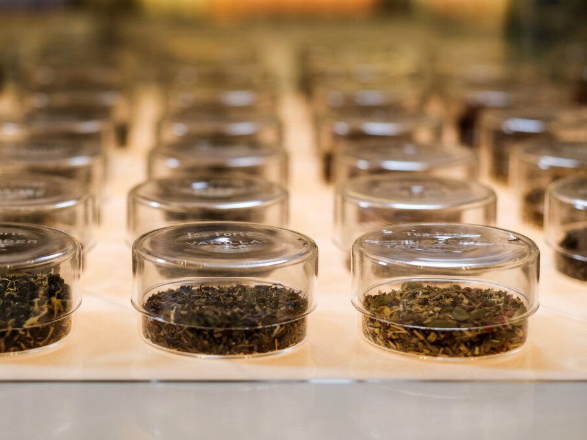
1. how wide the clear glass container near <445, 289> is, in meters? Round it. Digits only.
0.09
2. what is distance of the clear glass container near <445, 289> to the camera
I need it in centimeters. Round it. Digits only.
75
